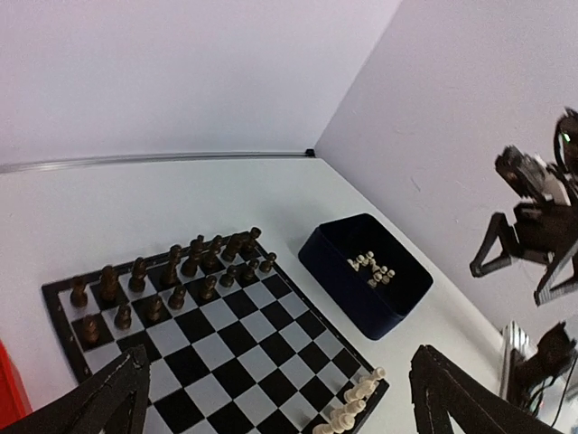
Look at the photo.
- Quick one: depth of the spot at <410, 405>? [centimeters]
- around 32.5 cm
- The spot at <131, 172> is it farther from camera than the spot at <129, 404>? (Y/N)
- Y
- Tell me the distance from the viewpoint to the spot at <51, 388>. [centimeters]
- around 17.3 cm
